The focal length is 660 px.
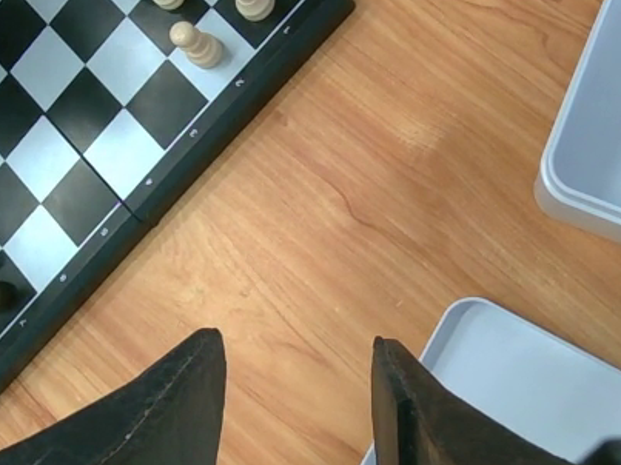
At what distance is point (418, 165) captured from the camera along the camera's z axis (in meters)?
0.298

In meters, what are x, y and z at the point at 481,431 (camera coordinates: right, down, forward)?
(0.023, 0.026, 0.086)

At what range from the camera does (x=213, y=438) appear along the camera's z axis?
13.3 centimetres

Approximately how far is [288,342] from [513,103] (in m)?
0.147

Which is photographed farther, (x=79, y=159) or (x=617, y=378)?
(x=79, y=159)

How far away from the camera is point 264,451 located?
30.6 cm

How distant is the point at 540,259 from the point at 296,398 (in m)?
0.126

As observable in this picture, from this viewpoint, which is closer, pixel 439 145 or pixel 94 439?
pixel 94 439

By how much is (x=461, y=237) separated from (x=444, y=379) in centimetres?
6.3

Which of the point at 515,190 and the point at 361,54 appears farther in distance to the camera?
the point at 361,54

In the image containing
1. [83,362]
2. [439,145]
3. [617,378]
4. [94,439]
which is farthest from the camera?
[83,362]

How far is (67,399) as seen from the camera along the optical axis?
0.338 meters

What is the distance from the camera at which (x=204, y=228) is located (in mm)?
324

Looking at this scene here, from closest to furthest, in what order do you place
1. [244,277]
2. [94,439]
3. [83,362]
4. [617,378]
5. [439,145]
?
[94,439], [617,378], [439,145], [244,277], [83,362]

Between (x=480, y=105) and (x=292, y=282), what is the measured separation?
0.116 m

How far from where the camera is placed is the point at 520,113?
11.33 inches

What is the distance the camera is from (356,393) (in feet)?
0.974

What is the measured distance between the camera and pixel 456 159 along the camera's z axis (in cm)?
29.3

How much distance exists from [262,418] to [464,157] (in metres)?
0.151

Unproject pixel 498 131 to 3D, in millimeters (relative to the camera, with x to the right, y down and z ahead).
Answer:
(82, -44, 289)

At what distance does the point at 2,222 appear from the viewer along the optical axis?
1.108 ft

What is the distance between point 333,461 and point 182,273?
0.115 m

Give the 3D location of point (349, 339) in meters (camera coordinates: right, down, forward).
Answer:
(0.018, 0.049, 0.300)
